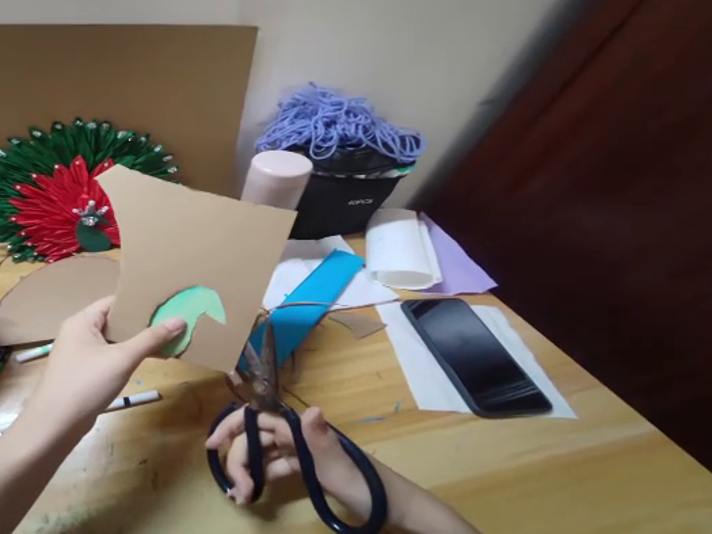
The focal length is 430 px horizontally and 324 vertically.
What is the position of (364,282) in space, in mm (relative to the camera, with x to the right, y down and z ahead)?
(8, 23, 552)

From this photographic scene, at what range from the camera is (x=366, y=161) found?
0.499 metres

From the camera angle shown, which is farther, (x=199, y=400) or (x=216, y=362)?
(x=199, y=400)

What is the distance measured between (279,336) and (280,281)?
10.2 centimetres

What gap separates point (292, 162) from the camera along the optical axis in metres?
0.428

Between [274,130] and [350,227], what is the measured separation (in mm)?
197

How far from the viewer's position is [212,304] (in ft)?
0.932

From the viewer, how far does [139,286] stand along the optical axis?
26.1 centimetres

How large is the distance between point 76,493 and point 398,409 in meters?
0.283

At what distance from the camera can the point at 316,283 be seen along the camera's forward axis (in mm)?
521

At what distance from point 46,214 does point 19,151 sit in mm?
94

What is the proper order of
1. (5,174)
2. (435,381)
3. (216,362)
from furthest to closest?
(435,381) → (5,174) → (216,362)

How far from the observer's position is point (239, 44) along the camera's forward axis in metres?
0.386

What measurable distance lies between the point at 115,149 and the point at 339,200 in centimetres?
27.5

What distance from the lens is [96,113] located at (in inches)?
14.24

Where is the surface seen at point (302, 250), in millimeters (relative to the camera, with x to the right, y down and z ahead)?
(-63, -28, 560)

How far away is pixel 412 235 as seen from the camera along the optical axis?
0.612m

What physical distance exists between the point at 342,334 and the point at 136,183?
0.307 meters

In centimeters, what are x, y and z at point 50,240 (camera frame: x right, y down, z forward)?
(-32.9, -3.7, 40.1)

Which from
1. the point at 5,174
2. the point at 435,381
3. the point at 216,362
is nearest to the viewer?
the point at 216,362

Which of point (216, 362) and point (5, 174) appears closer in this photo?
point (216, 362)

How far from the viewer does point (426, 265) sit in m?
0.572
